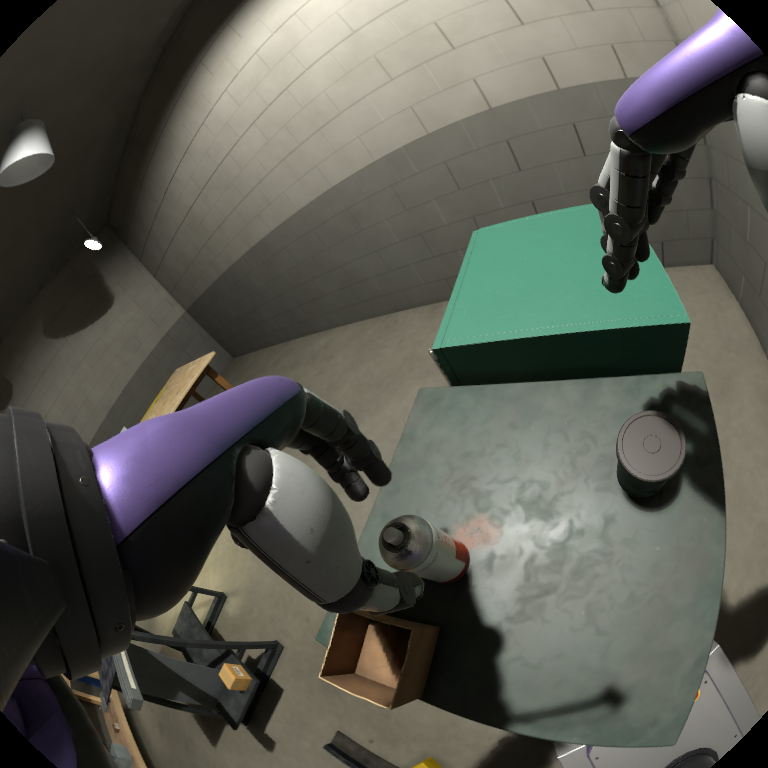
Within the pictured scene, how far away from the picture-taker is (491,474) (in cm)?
42.1

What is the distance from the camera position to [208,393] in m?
4.51

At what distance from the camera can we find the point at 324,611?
117.9cm

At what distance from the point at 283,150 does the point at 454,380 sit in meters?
2.17

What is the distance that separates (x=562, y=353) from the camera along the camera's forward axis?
0.44 metres

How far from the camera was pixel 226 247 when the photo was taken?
106.13 inches

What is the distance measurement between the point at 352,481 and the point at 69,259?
549.3cm

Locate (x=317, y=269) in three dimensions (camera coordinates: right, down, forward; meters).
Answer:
(-0.602, -1.037, 2.575)

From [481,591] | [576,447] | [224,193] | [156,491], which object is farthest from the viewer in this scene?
[224,193]

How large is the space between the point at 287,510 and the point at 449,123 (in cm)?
193.1

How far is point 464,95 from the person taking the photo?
106.4cm

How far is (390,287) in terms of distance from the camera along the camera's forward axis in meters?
2.46

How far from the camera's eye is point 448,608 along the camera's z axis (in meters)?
0.32

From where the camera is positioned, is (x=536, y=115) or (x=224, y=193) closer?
(x=536, y=115)

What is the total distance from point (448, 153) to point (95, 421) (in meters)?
5.17

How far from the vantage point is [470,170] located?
4.728ft

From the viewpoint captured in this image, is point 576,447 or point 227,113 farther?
point 227,113

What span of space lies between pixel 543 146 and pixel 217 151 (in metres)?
2.43

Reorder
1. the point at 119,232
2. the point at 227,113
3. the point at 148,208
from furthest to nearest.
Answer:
the point at 119,232 > the point at 148,208 > the point at 227,113

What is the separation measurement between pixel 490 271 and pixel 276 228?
234.1 cm

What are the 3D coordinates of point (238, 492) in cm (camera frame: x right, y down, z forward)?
(-5.8, 4.3, 10.6)

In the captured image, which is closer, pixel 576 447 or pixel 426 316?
pixel 576 447

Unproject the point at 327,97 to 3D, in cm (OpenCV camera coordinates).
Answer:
(-35.0, -177.5, 126.3)
